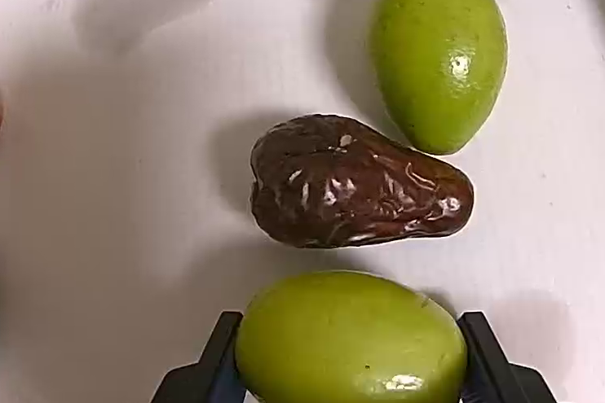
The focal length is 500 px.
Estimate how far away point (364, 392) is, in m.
0.091
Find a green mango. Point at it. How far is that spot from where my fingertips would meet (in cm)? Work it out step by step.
Where the fingertips would meet: pixel (351, 334), depth: about 12.9 cm
Green mango: pixel (347, 355), depth: about 9.2 cm
Ahead = object depth - fingertip depth = 9.2 - 12.9 = -3.7 cm
Right of the fingertips: about -0.1 cm
Down from the fingertips: about -0.6 cm
Distance = sqrt(ahead^2 + right^2 + down^2) = sqrt((-3.7)^2 + (-0.1)^2 + (-0.6)^2) = 3.7 cm
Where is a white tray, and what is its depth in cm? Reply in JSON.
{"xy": [143, 28], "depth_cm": 16.0}
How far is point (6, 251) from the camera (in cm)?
14.2
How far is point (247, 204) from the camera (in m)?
0.141
